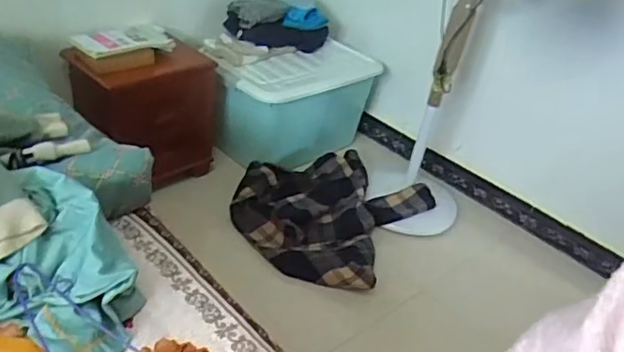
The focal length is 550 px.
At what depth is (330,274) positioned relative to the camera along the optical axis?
65.83 inches

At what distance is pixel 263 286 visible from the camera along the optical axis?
1708 mm

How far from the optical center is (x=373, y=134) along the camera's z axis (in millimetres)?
2373

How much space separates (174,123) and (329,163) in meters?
0.615

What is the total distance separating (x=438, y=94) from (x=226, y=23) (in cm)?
87.4

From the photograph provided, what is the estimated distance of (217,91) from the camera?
188.4 cm

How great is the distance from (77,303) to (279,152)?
1.393m

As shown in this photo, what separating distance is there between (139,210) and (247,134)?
3.222 ft

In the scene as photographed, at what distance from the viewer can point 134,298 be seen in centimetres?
86.6

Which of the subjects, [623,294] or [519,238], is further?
[519,238]

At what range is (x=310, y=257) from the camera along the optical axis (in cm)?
172.5

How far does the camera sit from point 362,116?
2372 millimetres

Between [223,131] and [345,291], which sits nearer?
[345,291]

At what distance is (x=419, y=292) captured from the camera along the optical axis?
1795 millimetres

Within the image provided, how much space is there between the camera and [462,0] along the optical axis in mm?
2002

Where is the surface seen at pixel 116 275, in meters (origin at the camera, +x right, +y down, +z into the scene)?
(-0.293, 0.149, 0.806)

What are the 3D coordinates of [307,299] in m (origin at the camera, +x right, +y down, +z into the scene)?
(-0.017, 0.385, 1.710)

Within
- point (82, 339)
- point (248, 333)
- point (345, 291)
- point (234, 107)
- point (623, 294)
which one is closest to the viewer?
point (623, 294)

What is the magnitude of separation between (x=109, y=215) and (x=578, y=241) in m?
1.575

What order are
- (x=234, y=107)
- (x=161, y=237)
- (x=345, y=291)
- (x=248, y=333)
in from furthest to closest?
(x=234, y=107), (x=345, y=291), (x=161, y=237), (x=248, y=333)

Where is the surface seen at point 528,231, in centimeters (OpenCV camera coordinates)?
(77.7, 20.2, 206.0)

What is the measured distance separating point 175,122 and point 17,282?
1.066m

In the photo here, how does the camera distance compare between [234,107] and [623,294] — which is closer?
[623,294]
